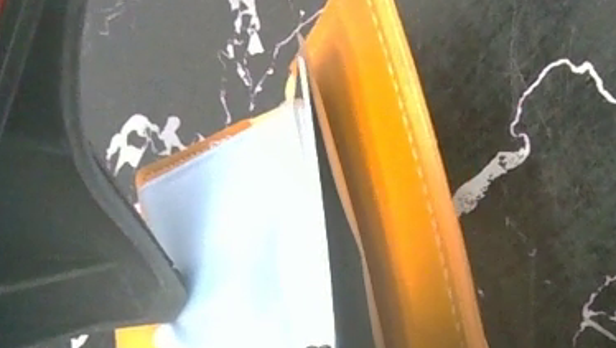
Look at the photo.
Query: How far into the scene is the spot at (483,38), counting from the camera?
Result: ~16.5 centimetres
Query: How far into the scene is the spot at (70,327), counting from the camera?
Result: ~18.8 centimetres
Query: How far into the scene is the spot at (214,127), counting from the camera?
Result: ~22.6 centimetres
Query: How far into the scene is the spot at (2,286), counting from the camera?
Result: ~16.3 centimetres
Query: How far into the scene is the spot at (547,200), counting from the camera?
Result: ~15.3 centimetres
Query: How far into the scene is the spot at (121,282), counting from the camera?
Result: ~19.5 centimetres
